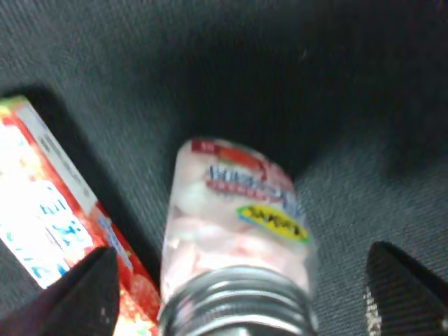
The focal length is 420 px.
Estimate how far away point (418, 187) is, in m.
0.156
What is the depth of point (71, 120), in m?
0.142
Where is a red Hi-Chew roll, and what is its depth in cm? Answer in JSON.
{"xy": [54, 220], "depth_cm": 13.5}
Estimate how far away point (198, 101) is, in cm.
14.1
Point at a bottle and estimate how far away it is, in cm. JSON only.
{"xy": [240, 255], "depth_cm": 8.6}
